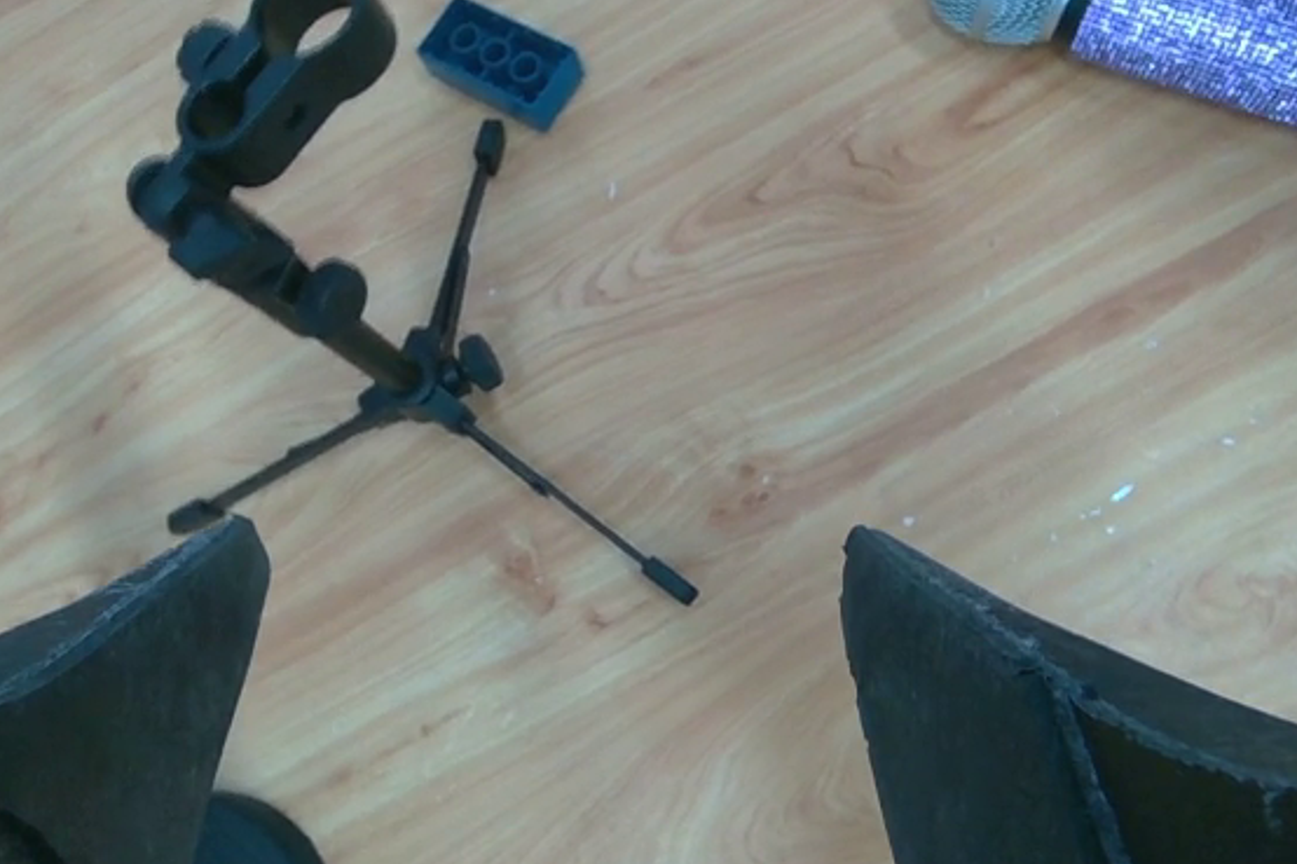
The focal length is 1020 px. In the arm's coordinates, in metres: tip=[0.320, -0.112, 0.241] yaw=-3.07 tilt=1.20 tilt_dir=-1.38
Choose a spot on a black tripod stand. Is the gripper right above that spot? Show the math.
Black tripod stand: at (265, 87)
Going straight down, the gripper lands at: (724, 655)
Gap right in the picture ~ -0.074 m
Gap up in the picture ~ 0.110 m
Picture right, in the arm's axes = (cos(yaw), sin(yaw)) = (cos(-3.07), sin(-3.07)) = (-0.997, -0.072)
Picture up, in the arm's axes = (-sin(yaw), cos(yaw)) = (0.072, -0.997)
Move = gap right * picture right + gap up * picture up = -0.074 * (-0.997, -0.072) + 0.110 * (0.072, -0.997) = (0.082, -0.104) m
Target = tip + move = (0.320, -0.112) + (0.082, -0.104) = (0.402, -0.216) m
Distance to move = sqrt(0.082**2 + (-0.104)**2) = 0.132 m
Lined up (within 0.02 m)? 0.132 >= 0.02, so no
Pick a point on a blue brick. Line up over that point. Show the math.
Blue brick: at (499, 59)
Going straight down, the gripper lands at: (724, 655)
Gap right in the picture ~ -0.084 m
Gap up in the picture ~ 0.247 m
Picture right, in the arm's axes = (cos(yaw), sin(yaw)) = (cos(-3.07), sin(-3.07)) = (-0.997, -0.072)
Picture up, in the arm's axes = (-sin(yaw), cos(yaw)) = (0.072, -0.997)
Move = gap right * picture right + gap up * picture up = -0.084 * (-0.997, -0.072) + 0.247 * (0.072, -0.997) = (0.102, -0.240) m
Target = tip + move = (0.320, -0.112) + (0.102, -0.240) = (0.422, -0.352) m
Distance to move = sqrt(0.102**2 + (-0.240)**2) = 0.261 m
Lined up before moving (within 0.02 m)? 0.261 >= 0.02, so no
